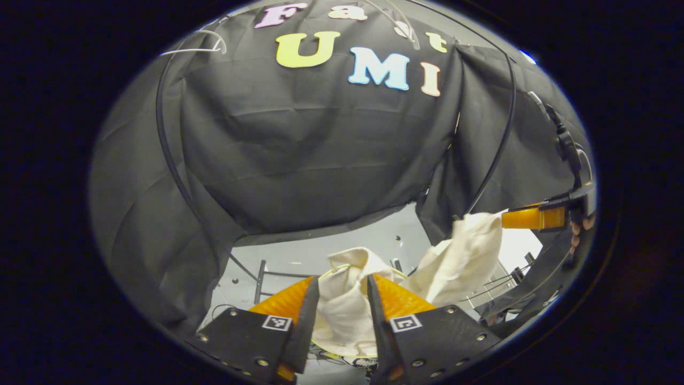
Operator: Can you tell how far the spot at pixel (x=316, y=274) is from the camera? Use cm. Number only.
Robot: 94
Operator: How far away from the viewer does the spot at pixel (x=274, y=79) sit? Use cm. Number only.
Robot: 56
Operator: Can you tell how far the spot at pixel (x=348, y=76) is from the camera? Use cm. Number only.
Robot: 65
